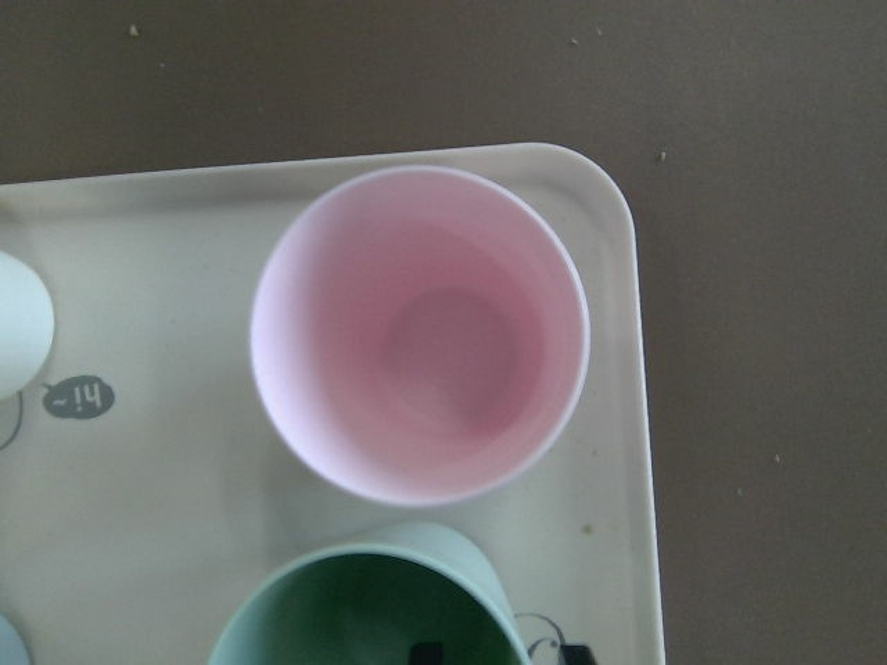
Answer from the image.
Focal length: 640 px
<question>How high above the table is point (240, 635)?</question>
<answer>6.2 cm</answer>
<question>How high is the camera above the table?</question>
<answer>22.6 cm</answer>
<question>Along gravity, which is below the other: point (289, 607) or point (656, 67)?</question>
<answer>Point (656, 67)</answer>
